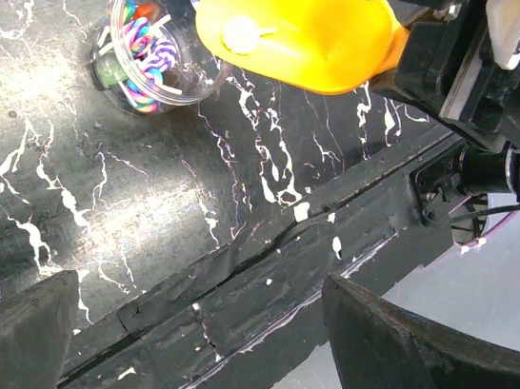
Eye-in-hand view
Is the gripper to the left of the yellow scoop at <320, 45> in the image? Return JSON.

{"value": true}

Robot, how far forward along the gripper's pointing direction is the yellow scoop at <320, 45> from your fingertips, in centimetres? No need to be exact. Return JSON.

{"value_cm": 17}

